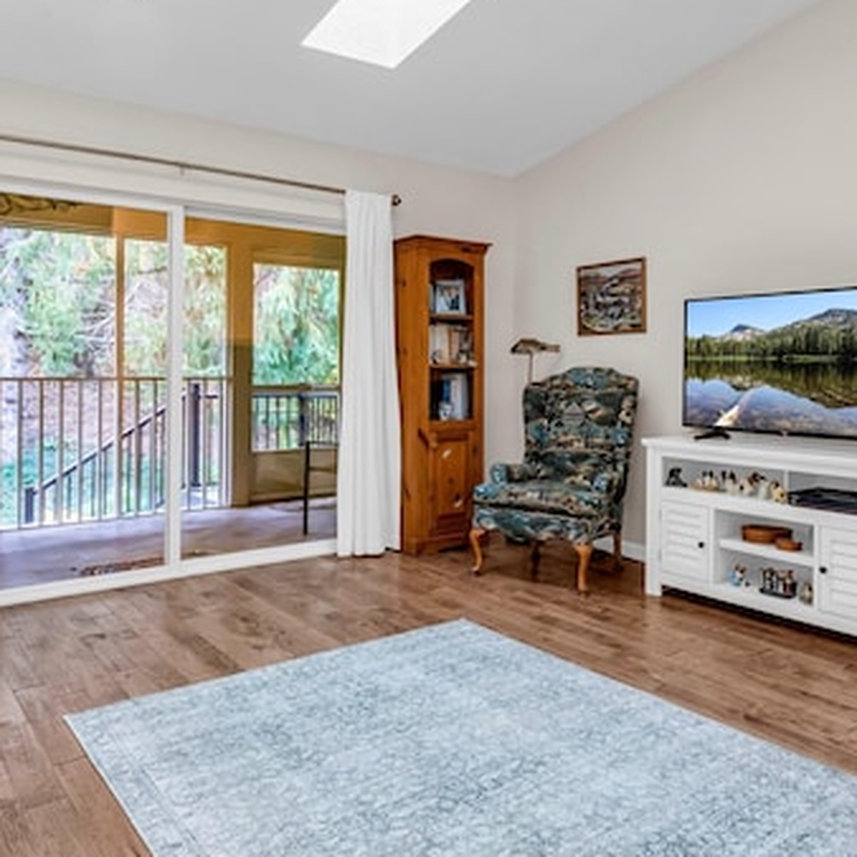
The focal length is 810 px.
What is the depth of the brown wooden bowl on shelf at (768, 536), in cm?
362.7
